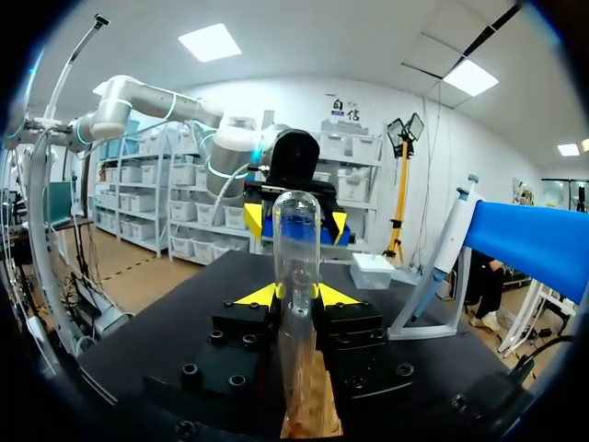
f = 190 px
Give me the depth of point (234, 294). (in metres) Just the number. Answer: 0.41
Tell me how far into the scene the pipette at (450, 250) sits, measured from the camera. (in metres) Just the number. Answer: 0.20
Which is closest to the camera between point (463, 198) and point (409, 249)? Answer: point (463, 198)
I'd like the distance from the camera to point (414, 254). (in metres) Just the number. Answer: 2.21
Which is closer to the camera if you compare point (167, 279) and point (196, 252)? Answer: point (167, 279)
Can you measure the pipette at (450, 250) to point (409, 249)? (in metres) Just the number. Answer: 2.39
